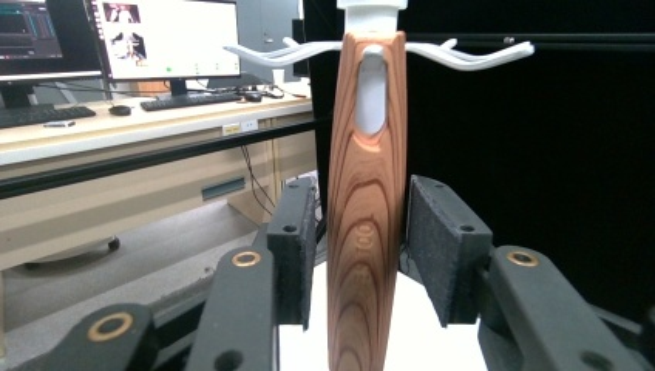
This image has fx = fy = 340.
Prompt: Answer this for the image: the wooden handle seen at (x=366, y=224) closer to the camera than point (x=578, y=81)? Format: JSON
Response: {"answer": true}

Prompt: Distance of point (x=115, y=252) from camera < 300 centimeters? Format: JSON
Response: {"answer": true}

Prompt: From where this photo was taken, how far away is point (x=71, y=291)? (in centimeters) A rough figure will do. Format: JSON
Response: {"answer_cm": 140}

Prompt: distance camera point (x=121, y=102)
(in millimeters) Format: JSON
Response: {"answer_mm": 1493}

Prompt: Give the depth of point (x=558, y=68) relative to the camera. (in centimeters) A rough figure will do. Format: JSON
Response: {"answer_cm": 87}

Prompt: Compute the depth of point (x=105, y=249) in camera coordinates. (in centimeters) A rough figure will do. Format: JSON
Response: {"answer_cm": 167}

